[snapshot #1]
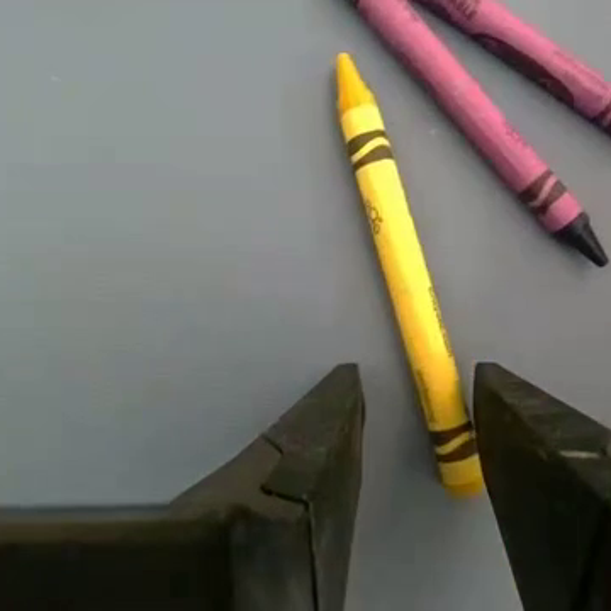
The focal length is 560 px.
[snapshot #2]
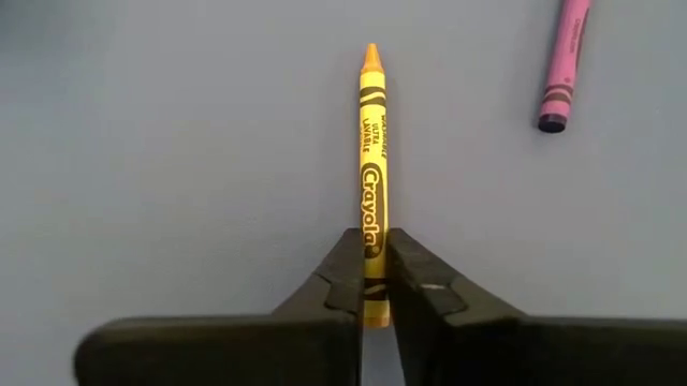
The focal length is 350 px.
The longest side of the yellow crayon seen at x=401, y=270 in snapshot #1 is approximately ninety-three millimetres.
